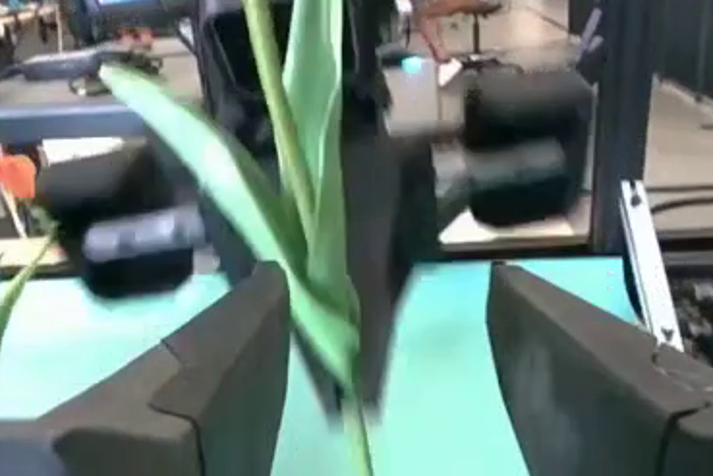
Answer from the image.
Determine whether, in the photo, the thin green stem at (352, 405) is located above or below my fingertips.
Below.
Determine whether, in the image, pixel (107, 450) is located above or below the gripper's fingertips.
Below.
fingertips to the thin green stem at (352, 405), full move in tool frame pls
0.6 centimetres left / 4.7 centimetres down / 2.7 centimetres forward.
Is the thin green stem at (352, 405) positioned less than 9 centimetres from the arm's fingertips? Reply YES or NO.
YES.
